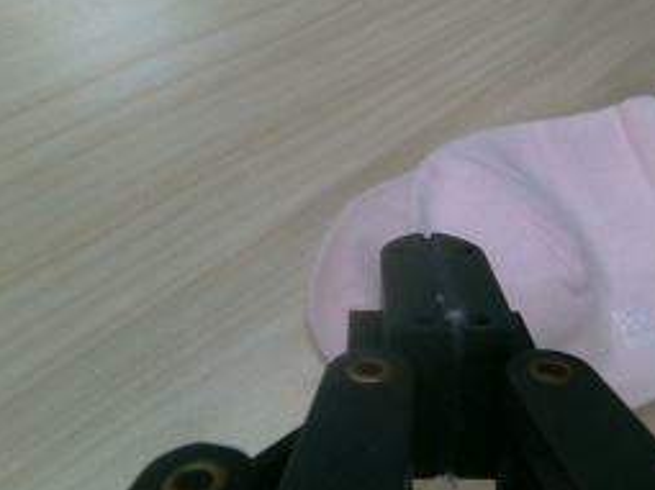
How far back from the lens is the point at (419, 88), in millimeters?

200 mm

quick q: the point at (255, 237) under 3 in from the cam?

no

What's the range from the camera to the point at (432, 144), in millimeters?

188 mm

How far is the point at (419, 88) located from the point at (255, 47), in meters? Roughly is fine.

0.06 m

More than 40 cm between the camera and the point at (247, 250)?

no

